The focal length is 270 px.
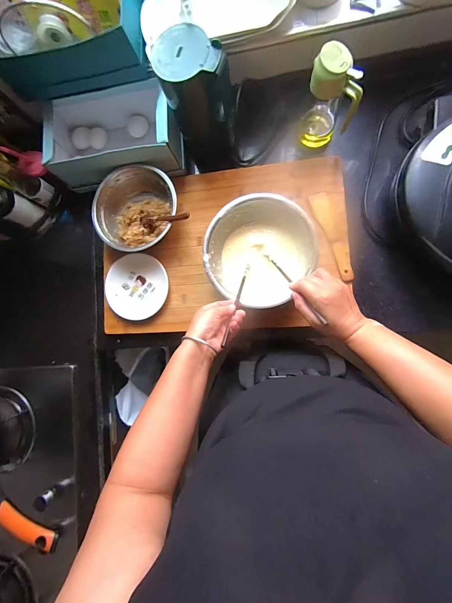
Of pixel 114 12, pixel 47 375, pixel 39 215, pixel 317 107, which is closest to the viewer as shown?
pixel 114 12

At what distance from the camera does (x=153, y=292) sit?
0.607 metres

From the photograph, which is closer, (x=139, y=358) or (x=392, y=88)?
(x=392, y=88)

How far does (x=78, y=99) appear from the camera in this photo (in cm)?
56.4

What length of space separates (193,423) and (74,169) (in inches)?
23.31

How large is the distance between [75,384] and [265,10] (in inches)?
33.72

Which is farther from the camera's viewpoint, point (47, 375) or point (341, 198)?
point (47, 375)

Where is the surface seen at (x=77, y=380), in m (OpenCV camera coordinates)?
(-0.371, 0.197, 0.656)

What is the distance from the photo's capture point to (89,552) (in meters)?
0.246

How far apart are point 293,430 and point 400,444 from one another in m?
0.093

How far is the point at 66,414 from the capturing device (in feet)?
2.354

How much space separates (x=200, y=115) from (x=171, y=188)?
14.3 cm

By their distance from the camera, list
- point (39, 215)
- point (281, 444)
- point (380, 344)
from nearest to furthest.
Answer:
point (281, 444) → point (380, 344) → point (39, 215)

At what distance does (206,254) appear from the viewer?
0.529 meters

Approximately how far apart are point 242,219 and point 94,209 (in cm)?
32.2

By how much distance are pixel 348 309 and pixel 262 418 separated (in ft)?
0.706

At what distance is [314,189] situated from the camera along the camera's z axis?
0.579 meters

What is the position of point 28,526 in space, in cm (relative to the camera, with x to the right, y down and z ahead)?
(-34.7, 39.3, 45.7)

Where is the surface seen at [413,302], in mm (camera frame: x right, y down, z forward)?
(370, 2, 538)

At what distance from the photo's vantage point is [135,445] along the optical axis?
0.345m

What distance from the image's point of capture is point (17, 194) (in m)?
0.575

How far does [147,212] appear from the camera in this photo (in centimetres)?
58.5

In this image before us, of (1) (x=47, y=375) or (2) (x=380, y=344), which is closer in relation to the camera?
(2) (x=380, y=344)
